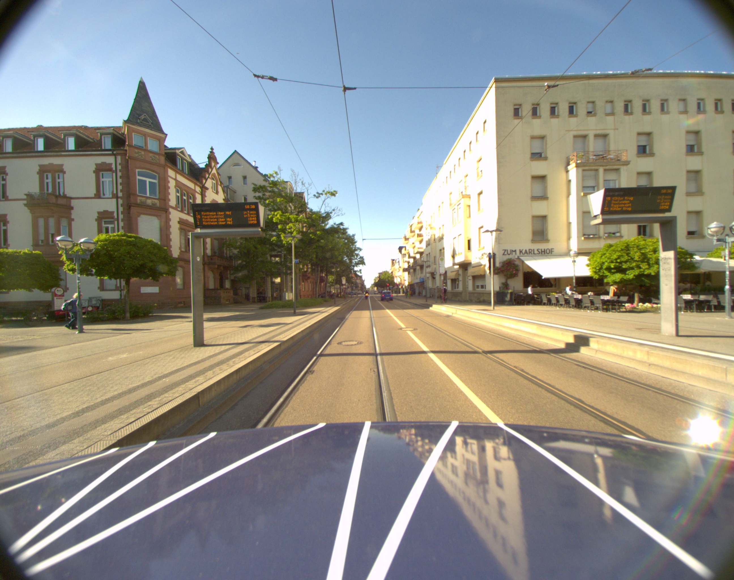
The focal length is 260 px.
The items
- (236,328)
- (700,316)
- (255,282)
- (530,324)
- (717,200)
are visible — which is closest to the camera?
(530,324)

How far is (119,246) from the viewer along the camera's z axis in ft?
47.1

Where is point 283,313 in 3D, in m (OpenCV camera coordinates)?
(-5.71, 1.38, 17.23)

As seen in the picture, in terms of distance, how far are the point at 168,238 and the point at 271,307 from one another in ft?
39.2

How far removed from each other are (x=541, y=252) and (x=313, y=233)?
19236mm

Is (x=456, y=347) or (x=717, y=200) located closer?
(x=456, y=347)

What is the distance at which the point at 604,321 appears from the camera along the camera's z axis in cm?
1034

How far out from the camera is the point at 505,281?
2117cm

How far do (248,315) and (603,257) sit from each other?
2229cm

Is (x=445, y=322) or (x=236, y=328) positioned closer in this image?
(x=236, y=328)

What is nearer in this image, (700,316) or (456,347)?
(456,347)

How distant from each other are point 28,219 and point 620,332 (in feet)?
129

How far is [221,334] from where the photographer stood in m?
9.12

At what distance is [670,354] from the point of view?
4903 mm

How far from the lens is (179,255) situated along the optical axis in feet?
82.3

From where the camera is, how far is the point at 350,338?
9.10 m

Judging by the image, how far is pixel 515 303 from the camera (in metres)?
19.1

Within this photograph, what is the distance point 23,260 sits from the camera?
15.6 meters

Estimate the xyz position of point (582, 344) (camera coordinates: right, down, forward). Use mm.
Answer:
(4961, 1203, 5983)

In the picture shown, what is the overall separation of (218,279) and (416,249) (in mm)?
38467

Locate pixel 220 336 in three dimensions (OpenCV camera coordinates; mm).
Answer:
(-5106, 1484, 8889)

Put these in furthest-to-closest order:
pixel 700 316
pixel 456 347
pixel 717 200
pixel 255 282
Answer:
pixel 255 282
pixel 717 200
pixel 700 316
pixel 456 347

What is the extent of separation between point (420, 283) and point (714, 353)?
55.1 m
